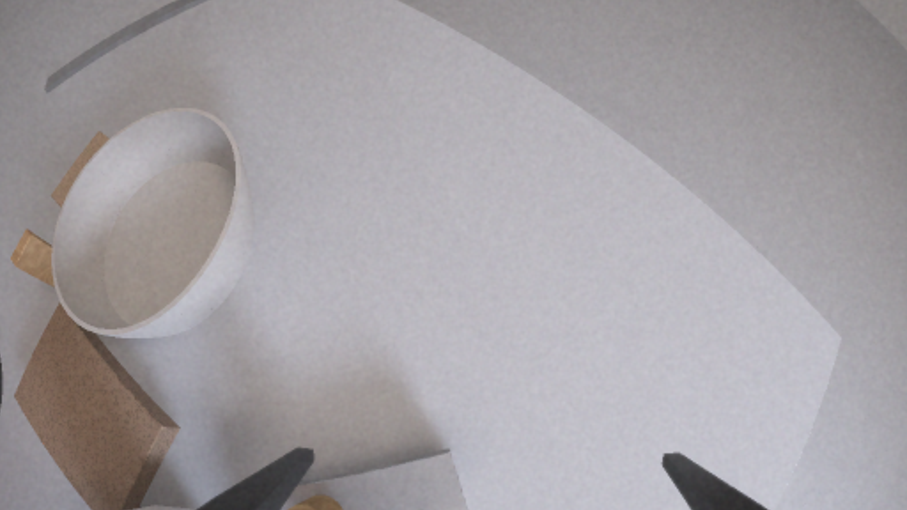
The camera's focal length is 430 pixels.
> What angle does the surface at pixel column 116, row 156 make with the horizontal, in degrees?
81
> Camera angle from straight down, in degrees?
23
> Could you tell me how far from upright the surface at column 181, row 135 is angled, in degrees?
12
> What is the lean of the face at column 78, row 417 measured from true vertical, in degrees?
90
